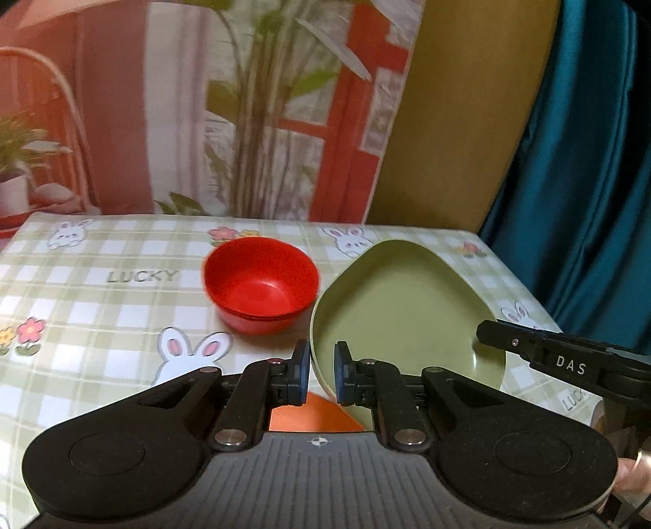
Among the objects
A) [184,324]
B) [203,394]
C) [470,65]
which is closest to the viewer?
[203,394]

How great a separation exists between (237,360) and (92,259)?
0.786 feet

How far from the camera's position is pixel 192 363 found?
0.796 feet

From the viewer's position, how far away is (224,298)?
0.946ft

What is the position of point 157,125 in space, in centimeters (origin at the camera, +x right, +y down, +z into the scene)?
(-23.1, -20.8, 35.0)

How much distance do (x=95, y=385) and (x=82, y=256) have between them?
0.656 ft

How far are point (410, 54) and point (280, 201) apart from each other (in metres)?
0.315

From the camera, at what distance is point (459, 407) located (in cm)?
6.7

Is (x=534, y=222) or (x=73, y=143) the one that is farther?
(x=534, y=222)

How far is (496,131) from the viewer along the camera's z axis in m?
0.450

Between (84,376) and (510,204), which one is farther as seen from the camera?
(510,204)

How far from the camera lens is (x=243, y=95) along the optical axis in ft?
1.162

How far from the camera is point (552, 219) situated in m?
0.452

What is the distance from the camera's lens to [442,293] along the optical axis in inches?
9.17

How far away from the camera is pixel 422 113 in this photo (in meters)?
0.413

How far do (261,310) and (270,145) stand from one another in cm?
25.4

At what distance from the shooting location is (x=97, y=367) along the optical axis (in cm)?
20.8

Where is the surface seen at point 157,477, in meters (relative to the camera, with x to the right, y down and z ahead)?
(-0.030, 0.038, 0.041)

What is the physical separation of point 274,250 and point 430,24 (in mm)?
399

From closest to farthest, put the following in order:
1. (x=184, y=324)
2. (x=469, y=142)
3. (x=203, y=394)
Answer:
(x=203, y=394) → (x=184, y=324) → (x=469, y=142)

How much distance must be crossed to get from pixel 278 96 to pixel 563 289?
63.6 cm

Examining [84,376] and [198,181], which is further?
[198,181]

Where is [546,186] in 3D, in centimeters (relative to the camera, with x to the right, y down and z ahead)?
(43.0, -16.4, 44.8)
